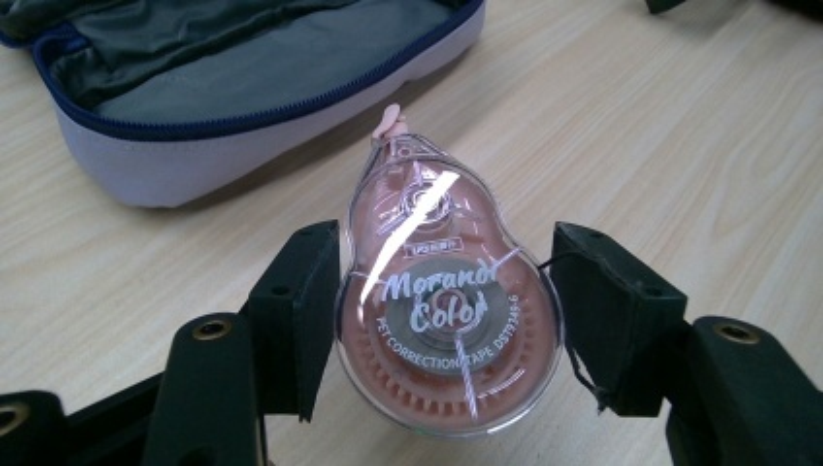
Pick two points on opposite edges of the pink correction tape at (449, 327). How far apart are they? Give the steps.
Actual size ≈ 4.1 cm
Edges: (337, 340), (504, 229)
Size in pixels = √((504 − 337)² + (340 − 229)²) = 201 px
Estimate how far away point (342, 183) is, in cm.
19.0
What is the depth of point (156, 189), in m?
0.156
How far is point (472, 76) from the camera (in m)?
0.239
